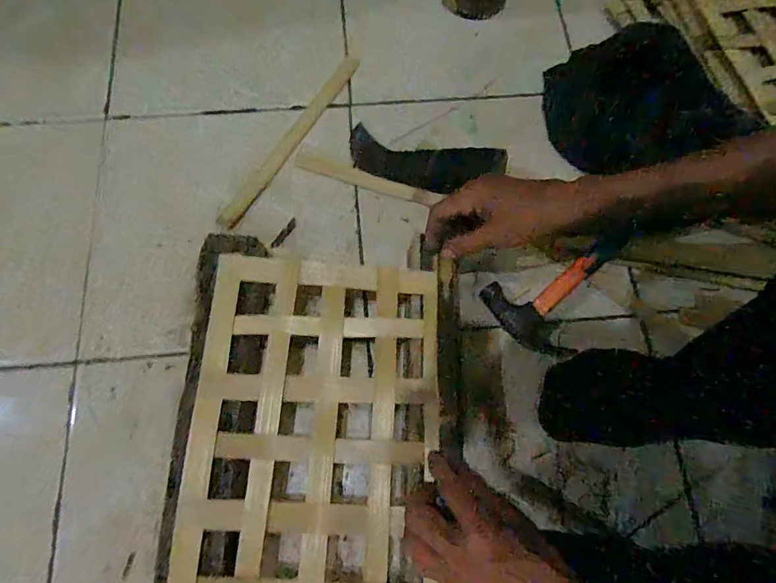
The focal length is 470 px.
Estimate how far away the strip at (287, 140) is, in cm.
57.5
